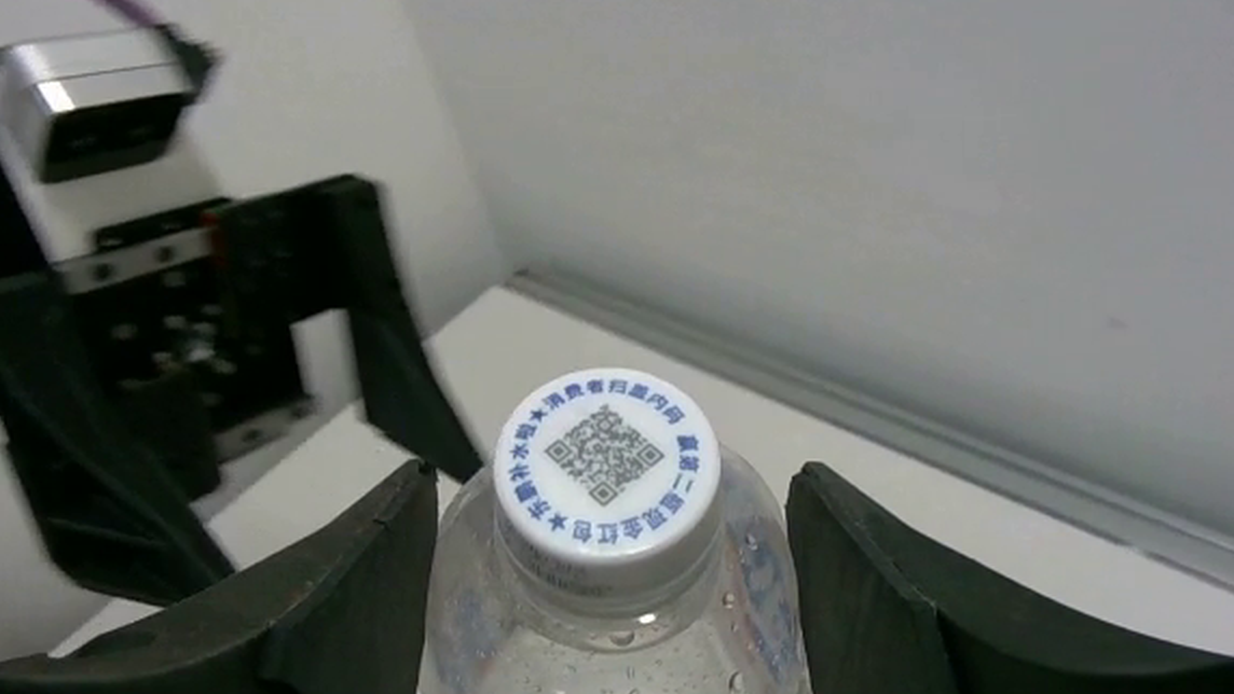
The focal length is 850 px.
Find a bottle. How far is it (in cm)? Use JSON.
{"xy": [613, 675], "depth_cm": 11.6}
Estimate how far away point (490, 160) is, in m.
1.05
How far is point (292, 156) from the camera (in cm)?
92.0
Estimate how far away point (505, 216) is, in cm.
110.6
